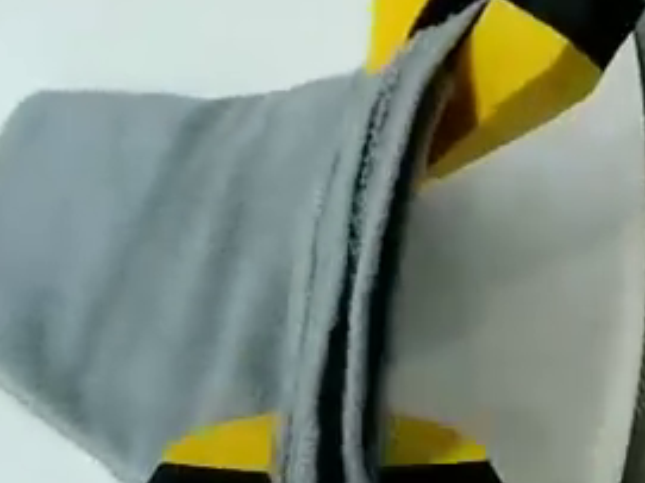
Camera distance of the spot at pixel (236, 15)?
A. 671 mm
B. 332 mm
B.
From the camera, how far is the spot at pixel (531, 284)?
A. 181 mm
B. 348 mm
A.
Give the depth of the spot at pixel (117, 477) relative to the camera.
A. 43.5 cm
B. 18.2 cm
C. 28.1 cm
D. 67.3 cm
B.
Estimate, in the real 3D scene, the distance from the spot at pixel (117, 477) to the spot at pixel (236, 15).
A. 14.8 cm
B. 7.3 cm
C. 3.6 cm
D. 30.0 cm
D.
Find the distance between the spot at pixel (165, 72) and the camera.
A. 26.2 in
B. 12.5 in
B.
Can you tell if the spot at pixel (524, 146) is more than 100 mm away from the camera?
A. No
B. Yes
B.
